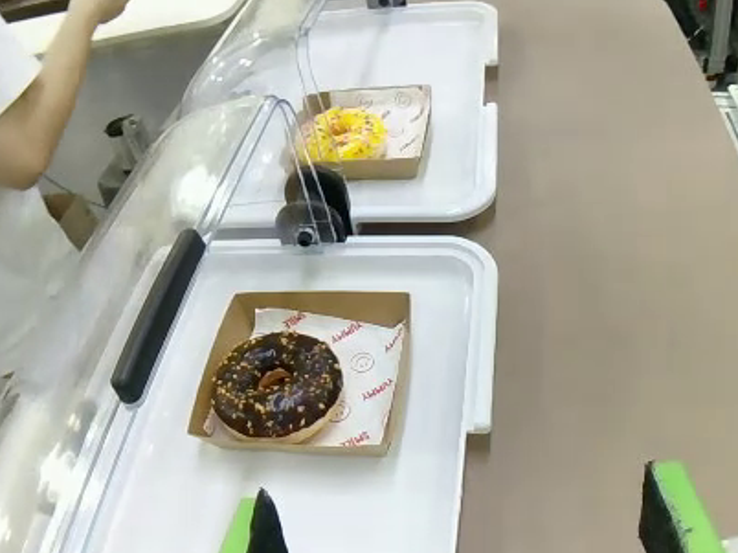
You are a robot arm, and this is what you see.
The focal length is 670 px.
Horizontal move in the image needed to bring the chocolate donut at pixel [278, 383] to the white tray at pixel [441, 46]: right.
Pushing the chocolate donut at pixel [278, 383] to the white tray at pixel [441, 46] moves it, in depth from the camera, farther
In the camera's frame, moving the chocolate donut at pixel [278, 383] to where the yellow sprinkled donut at pixel [342, 135] is takes 2.7 cm to the right, 22.2 cm up and 20.0 cm forward.
The way the white tray at pixel [441, 46] must go, vertically in the frame, to land at the chocolate donut at pixel [278, 383] is down.
